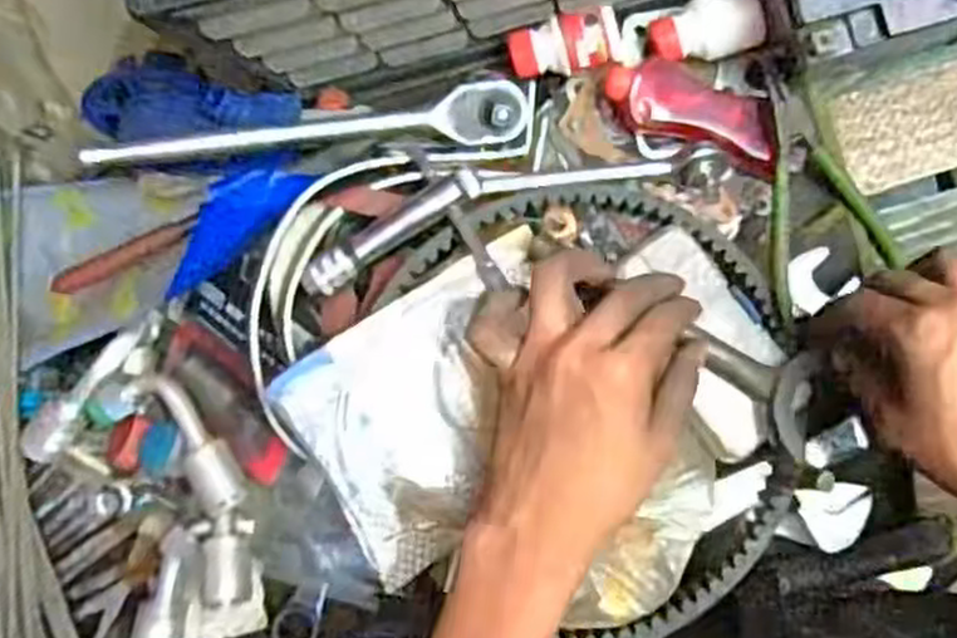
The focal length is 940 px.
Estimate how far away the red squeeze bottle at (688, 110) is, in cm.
57.9
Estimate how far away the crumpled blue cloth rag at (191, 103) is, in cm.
54.9
